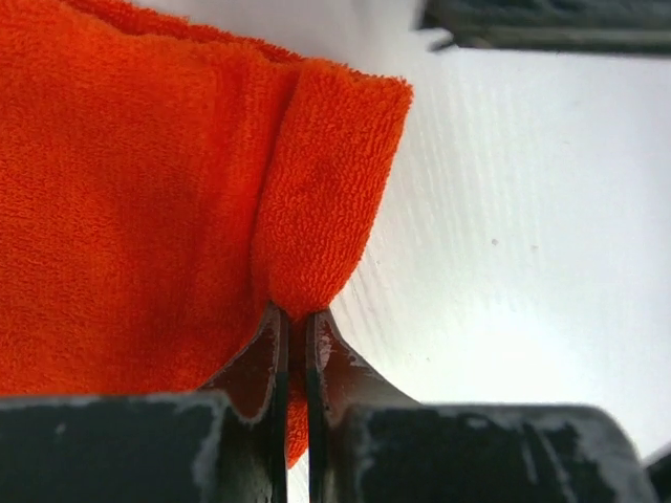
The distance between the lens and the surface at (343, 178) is 12.1 cm.
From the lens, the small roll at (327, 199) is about 12.2 cm away.
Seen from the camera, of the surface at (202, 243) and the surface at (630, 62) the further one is the surface at (630, 62).
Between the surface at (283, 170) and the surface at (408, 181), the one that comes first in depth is the surface at (283, 170).
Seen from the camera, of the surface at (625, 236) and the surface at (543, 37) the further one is the surface at (625, 236).
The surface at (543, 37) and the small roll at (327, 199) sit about 6.4 cm from each other.
